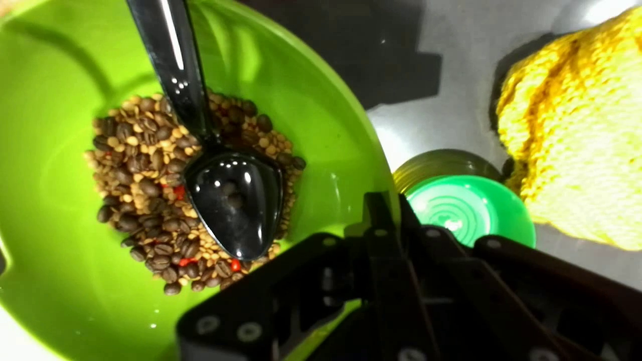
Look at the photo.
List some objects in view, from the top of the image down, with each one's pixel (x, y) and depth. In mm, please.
yellow cloth: [569, 113], 257 mm
coffee bean: [264, 123], 201 mm
coffee bean: [164, 133], 203 mm
coffee bean: [100, 142], 197 mm
coffee bean: [176, 165], 208 mm
coffee bean: [123, 175], 202 mm
coffee bean: [147, 185], 206 mm
black plastic spoon: [236, 194], 190 mm
coffee bean: [105, 213], 205 mm
coffee bean: [127, 222], 207 mm
coffee bean: [162, 249], 214 mm
coffee bean: [138, 253], 210 mm
coffee bean: [222, 268], 222 mm
coffee bean: [191, 269], 218 mm
coffee bean: [169, 275], 216 mm
coffee bean: [174, 288], 217 mm

